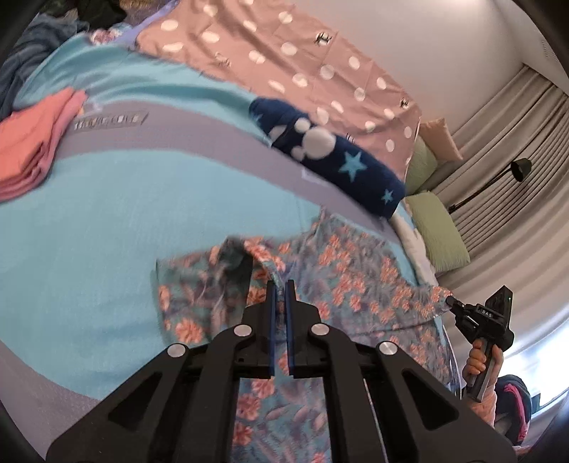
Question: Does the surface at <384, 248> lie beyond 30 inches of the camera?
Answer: No

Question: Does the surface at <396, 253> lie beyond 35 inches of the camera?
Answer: No

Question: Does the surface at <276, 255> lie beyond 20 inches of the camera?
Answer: No

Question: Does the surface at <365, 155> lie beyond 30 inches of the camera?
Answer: No

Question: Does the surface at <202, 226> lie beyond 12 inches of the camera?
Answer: No

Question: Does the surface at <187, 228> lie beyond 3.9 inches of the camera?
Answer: Yes

